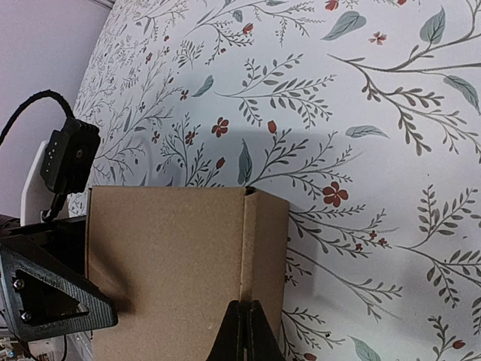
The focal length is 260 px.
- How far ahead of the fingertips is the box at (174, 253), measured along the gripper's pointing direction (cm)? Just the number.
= 2.6
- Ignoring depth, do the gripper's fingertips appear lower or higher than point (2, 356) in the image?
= higher
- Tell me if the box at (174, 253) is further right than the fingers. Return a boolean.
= false
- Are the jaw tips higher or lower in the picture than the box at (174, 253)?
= lower
